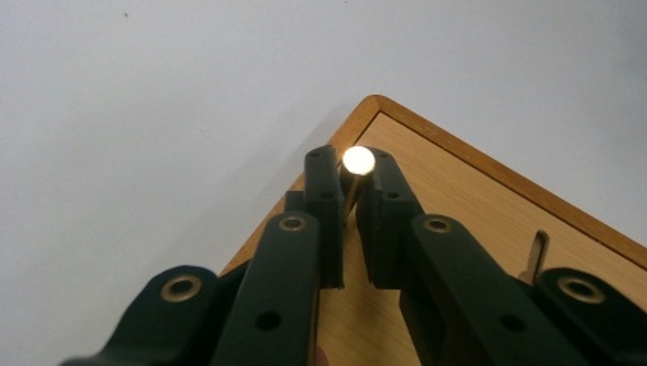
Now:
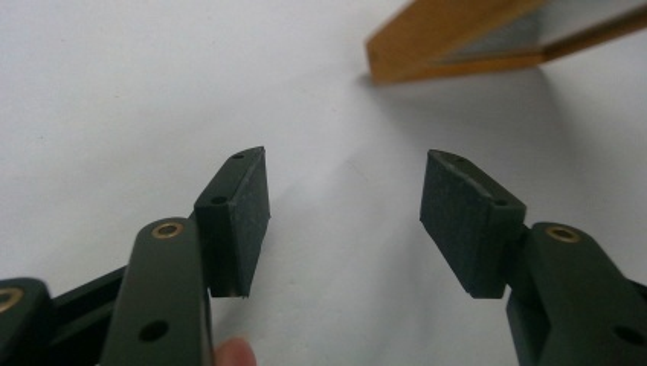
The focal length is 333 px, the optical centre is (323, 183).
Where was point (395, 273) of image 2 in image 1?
out of view
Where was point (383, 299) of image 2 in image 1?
out of view
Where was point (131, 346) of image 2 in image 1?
on the gripper
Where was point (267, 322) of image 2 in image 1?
out of view
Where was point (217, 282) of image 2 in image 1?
on the gripper
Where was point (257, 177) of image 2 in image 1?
on the gripper
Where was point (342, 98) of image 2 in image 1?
hidden
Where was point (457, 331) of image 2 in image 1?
out of view
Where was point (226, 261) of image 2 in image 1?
on the gripper
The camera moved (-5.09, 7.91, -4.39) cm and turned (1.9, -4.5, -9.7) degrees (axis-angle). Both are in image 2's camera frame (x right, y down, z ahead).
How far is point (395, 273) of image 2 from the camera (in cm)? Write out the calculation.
Same point in image 1: out of view, so can't triangulate
Depth by eye ≈ 12.0 cm
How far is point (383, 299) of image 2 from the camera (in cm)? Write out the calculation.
Same point in image 1: out of view, so can't triangulate
Depth by eye ≈ 11.4 cm
